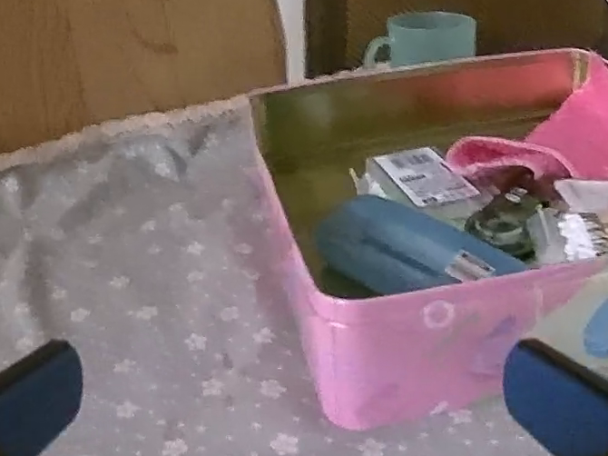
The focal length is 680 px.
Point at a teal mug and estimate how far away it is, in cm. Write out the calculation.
Position in the image: (431, 38)
Endpoints: (369, 45), (475, 30)
Span in the image = √((475 - 369)² + (45 - 30)²) = 107 px
Actual span ≈ 9.3 cm
Depth = focal length · actual span / span in the image = 680 · 9.3 / 107 = 59.1 cm
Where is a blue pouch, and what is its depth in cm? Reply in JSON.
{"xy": [404, 256], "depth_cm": 34.9}
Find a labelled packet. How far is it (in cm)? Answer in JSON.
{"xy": [417, 179], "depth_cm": 43.4}
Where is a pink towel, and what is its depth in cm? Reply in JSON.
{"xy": [594, 133], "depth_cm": 49.5}
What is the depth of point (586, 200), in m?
0.39
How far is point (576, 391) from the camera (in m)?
0.11
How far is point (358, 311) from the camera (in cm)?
25.8
